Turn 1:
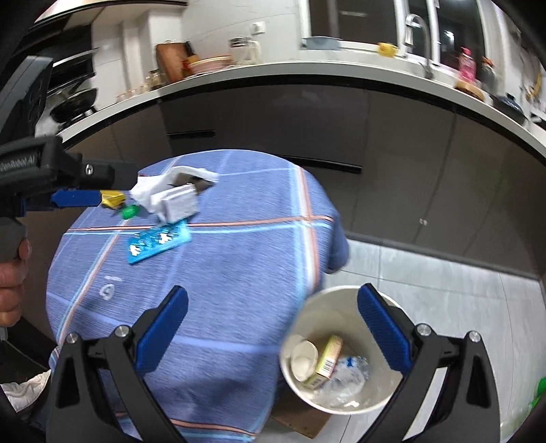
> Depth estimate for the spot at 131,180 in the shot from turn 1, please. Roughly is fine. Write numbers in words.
one hundred fourteen millimetres
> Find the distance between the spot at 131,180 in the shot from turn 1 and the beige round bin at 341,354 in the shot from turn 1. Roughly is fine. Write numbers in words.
four hundred forty-eight millimetres
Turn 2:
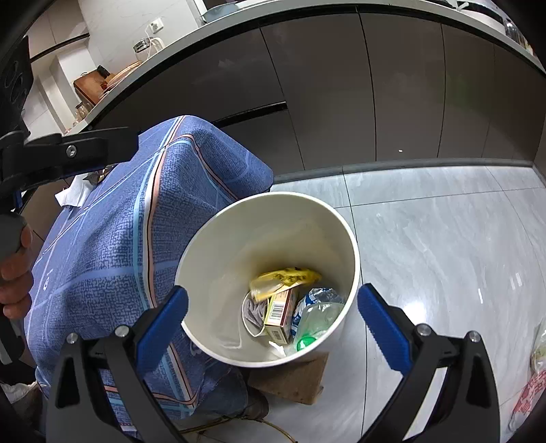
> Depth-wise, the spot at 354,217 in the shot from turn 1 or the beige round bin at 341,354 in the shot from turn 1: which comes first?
the beige round bin at 341,354 in the shot from turn 1
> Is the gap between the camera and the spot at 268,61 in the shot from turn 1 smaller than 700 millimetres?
no
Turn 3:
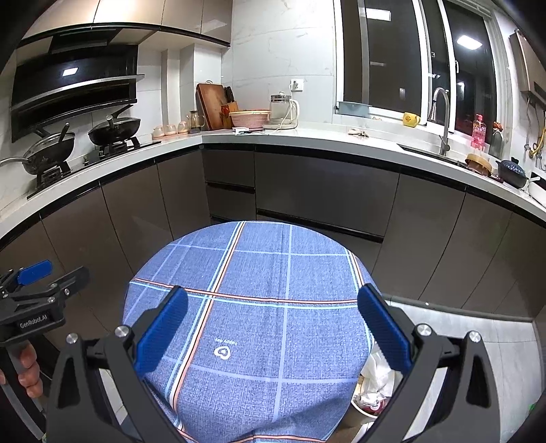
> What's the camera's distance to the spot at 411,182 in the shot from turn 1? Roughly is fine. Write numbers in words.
six hundred ninety-one millimetres
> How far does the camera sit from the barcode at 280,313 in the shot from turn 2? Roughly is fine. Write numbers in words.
three hundred five millimetres
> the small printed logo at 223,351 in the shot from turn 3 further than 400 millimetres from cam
no
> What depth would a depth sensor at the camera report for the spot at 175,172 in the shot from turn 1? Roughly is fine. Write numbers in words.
three hundred forty-four millimetres
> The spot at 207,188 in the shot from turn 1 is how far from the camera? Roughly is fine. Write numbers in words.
three hundred seventy millimetres
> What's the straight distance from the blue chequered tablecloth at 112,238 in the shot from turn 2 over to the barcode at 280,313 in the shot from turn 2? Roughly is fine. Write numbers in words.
two hundred fifty-three millimetres
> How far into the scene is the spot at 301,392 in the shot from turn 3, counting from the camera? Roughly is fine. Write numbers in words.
two hundred thirty-three millimetres
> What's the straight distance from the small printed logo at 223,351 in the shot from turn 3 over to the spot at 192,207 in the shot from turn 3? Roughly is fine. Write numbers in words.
one thousand four millimetres
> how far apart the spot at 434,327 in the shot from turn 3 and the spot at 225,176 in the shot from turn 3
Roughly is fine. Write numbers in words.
one thousand four hundred sixty-five millimetres
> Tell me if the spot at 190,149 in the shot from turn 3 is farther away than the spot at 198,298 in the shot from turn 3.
yes
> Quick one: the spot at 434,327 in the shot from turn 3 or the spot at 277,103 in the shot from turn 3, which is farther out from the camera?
the spot at 277,103 in the shot from turn 3
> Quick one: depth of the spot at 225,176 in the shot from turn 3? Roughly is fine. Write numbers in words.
one thousand one hundred thirty-four millimetres
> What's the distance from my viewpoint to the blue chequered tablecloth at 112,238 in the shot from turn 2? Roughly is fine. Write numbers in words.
one hundred forty-one millimetres
